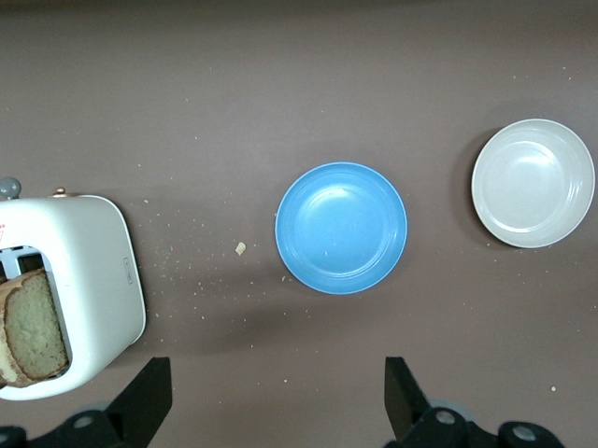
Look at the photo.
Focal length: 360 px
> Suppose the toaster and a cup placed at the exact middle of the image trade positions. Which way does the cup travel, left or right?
left
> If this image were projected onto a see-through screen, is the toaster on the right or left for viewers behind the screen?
right
